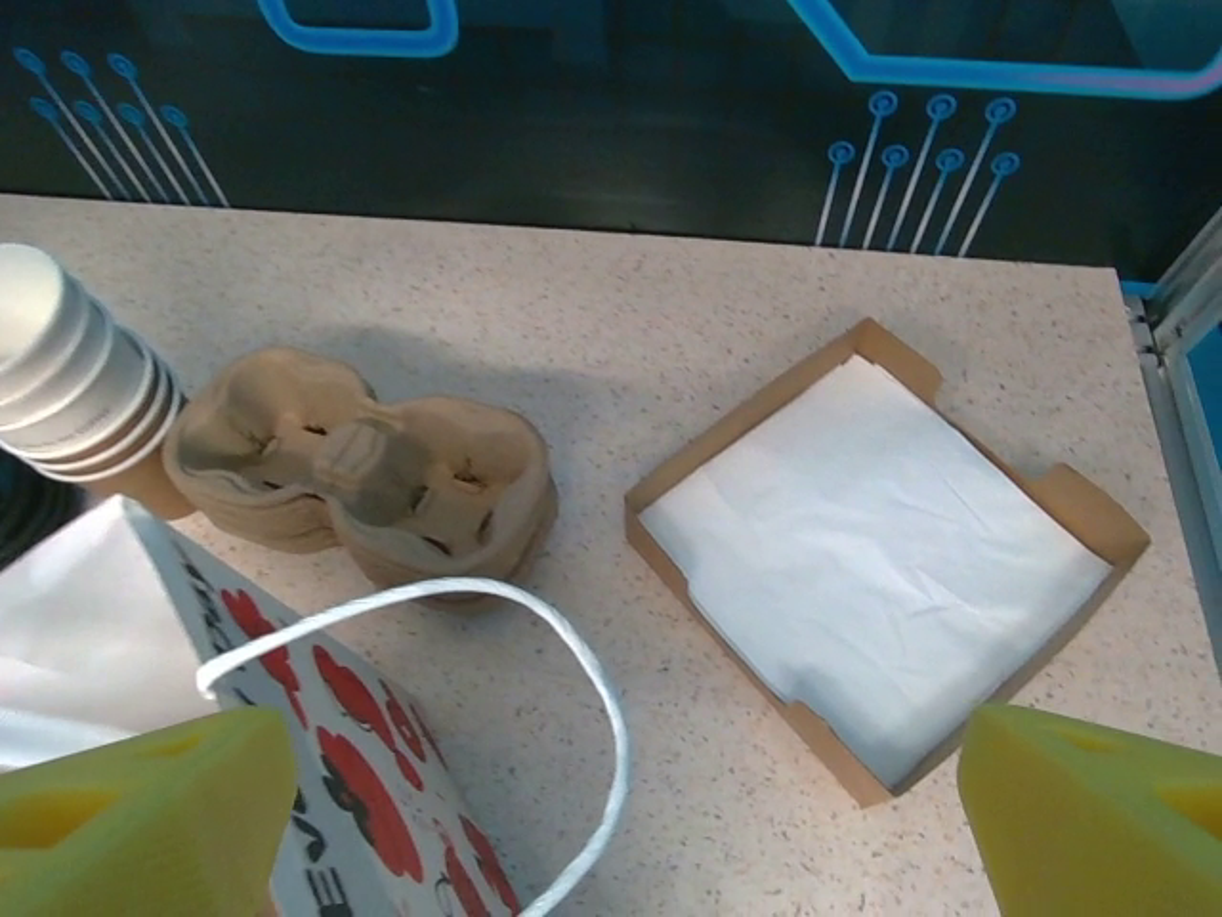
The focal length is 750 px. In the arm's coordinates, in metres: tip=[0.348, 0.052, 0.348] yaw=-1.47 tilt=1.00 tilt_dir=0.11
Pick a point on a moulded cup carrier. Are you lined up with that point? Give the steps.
Moulded cup carrier: at (361, 469)
Going straight down, the gripper lands at: (639, 868)
Error right in the image: about -0.143 m
Error up in the image: about 0.186 m
Image right, in the arm's axes = (cos(yaw), sin(yaw)) = (cos(-1.47), sin(-1.47)) = (0.101, -0.995)
Image up, in the arm's axes = (-sin(yaw), cos(yaw)) = (0.995, 0.101)
Move = error right * image right + error up * image up = -0.143 * (0.101, -0.995) + 0.186 * (0.995, 0.101) = (0.171, 0.161) m
Target = tip + move = (0.348, 0.052) + (0.171, 0.161) = (0.519, 0.213) m
Distance to move = sqrt(0.171^2 + 0.161^2) = 0.235 m
Lined up (within 0.02 m)? 0.235 >= 0.02, so no
